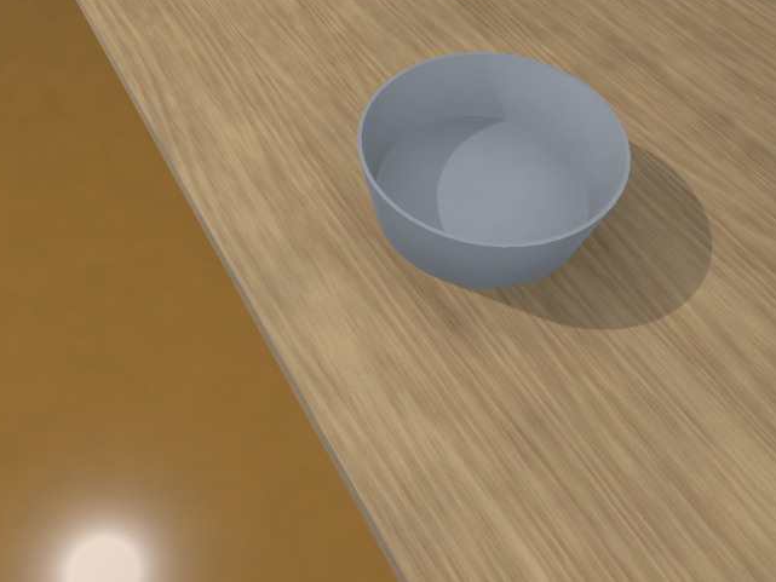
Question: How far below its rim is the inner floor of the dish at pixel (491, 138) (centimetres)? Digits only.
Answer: 3.7

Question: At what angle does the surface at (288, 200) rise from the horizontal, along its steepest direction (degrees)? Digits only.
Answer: 0

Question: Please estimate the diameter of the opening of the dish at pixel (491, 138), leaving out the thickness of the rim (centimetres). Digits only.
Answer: 12.4

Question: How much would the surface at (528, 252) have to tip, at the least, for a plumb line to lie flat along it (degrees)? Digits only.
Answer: 9

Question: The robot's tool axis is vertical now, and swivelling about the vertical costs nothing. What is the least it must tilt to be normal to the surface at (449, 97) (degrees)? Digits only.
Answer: 79

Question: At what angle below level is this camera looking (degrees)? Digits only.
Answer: 58

